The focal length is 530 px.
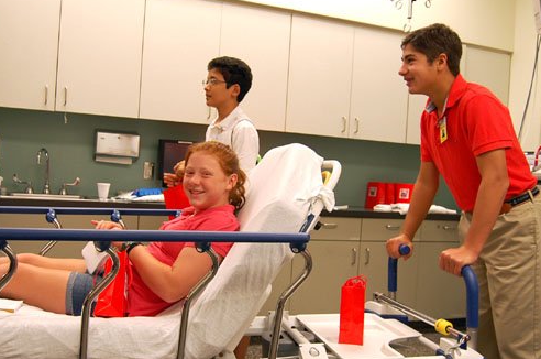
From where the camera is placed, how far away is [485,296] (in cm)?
204

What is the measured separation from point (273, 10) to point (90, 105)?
1.43 m

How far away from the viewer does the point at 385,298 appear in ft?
6.18

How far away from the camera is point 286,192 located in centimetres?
147

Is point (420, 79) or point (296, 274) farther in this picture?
point (296, 274)

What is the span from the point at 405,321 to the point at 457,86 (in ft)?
2.77

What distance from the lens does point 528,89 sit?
4447 millimetres

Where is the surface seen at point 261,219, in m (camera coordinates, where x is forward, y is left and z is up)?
(1.41, 0.03, -0.11)

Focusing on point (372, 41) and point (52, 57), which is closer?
point (52, 57)

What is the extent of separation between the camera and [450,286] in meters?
3.80

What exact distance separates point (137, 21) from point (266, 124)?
1094 millimetres

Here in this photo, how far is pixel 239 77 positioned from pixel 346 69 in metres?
1.84

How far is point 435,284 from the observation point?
3760mm

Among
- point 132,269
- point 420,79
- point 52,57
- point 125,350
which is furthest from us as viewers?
point 52,57

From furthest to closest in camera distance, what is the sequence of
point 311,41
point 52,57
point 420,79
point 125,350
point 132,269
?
point 311,41 > point 52,57 > point 420,79 > point 132,269 > point 125,350

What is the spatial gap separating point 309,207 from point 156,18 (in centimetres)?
241

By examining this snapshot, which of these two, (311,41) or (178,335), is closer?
(178,335)

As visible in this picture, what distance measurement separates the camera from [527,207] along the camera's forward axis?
1881mm

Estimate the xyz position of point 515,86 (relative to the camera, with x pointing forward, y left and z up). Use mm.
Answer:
(4576, -2048, 776)

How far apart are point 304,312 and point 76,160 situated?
1836mm

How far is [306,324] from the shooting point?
169 cm

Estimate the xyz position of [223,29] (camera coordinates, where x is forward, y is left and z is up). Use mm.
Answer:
(3576, 318, 1011)

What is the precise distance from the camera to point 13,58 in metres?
3.10
